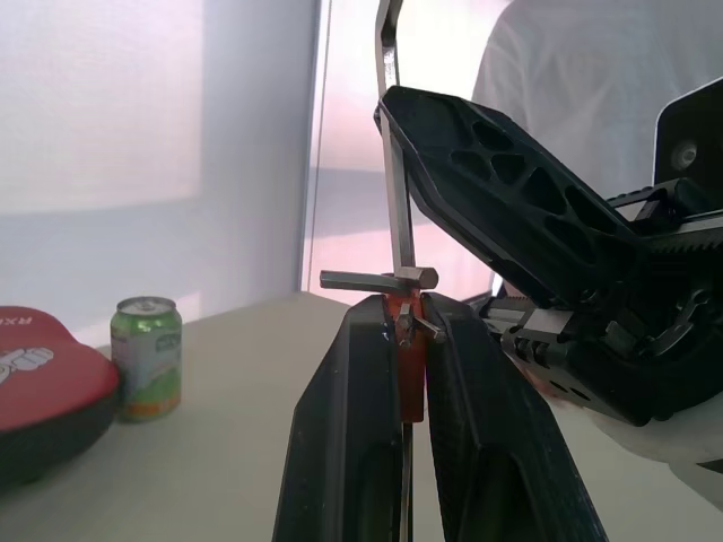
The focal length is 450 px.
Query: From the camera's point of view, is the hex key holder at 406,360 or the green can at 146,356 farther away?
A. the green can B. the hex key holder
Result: A.
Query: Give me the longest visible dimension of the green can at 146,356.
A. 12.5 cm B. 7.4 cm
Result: A.
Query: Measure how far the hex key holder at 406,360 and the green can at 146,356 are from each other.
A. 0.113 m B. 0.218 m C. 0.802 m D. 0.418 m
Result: D.
